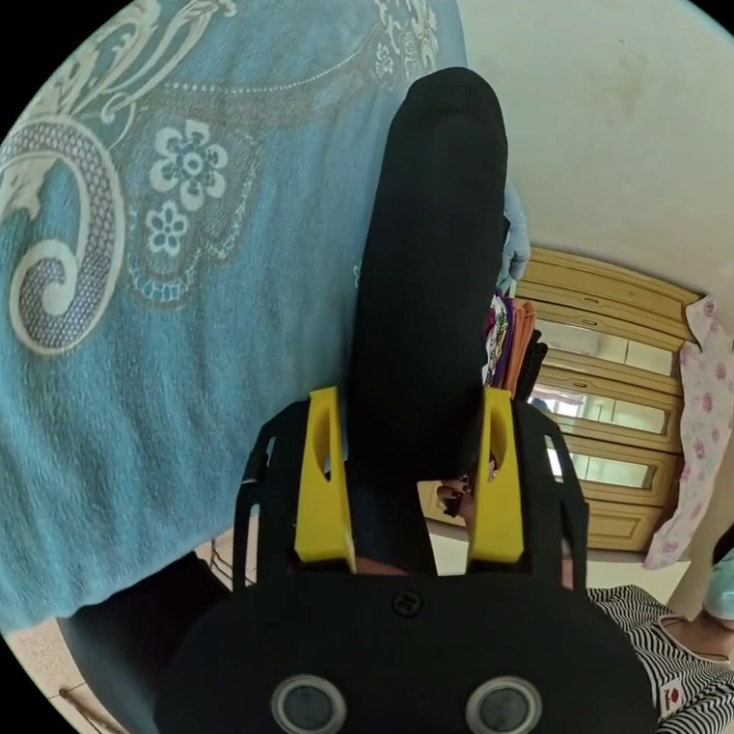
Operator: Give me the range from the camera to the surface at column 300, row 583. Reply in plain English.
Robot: The surface at column 300, row 583 has a depth from the camera of 47 mm.
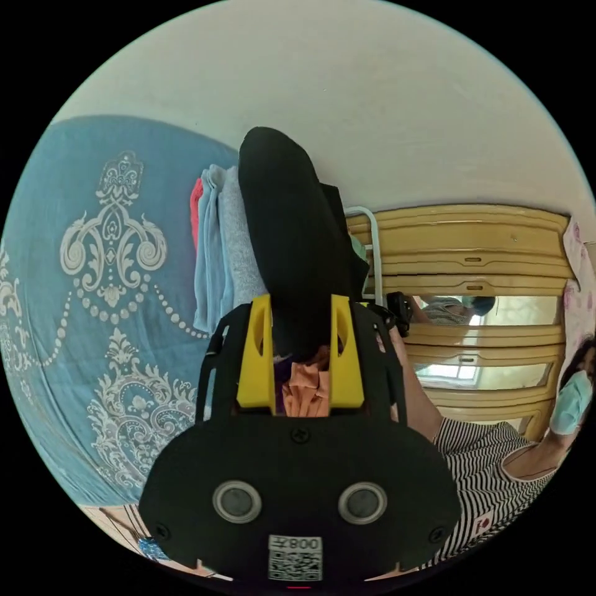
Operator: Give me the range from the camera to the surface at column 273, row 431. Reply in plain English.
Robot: The surface at column 273, row 431 has a depth from the camera of 48 mm.
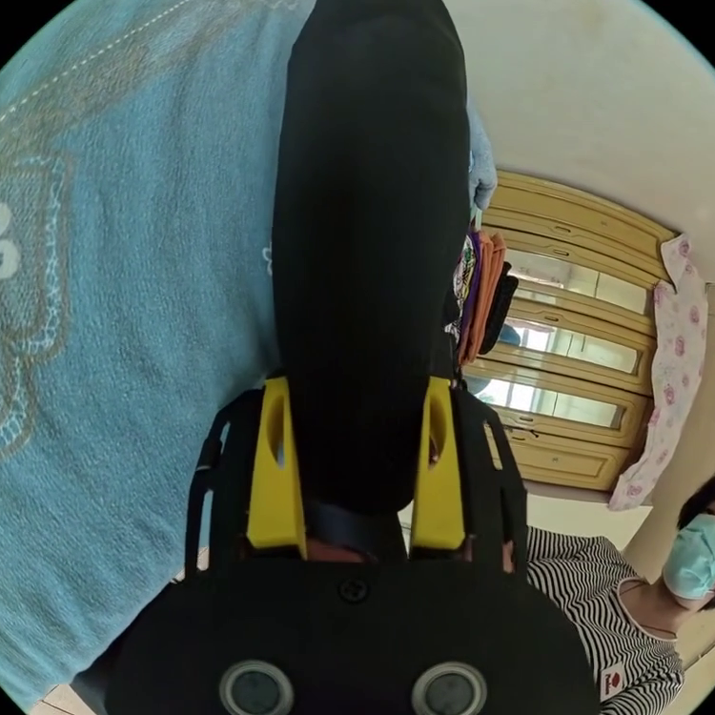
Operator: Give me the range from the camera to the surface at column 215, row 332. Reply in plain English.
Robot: The surface at column 215, row 332 has a depth from the camera of 124 mm.
